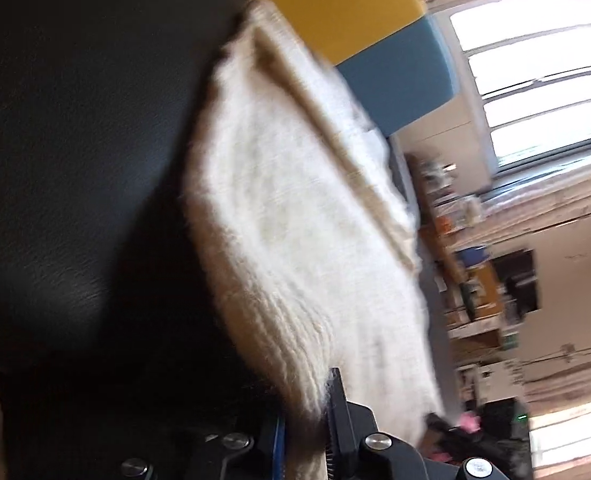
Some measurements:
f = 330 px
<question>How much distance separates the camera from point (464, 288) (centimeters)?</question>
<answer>The depth is 184 centimeters.</answer>
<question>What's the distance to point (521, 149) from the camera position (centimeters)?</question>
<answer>160 centimeters.</answer>
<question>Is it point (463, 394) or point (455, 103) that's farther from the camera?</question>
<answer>The more distant is point (463, 394).</answer>
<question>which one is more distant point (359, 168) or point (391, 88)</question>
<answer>It would be point (391, 88).</answer>
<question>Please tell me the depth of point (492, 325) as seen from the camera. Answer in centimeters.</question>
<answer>Roughly 216 centimeters from the viewpoint.</answer>
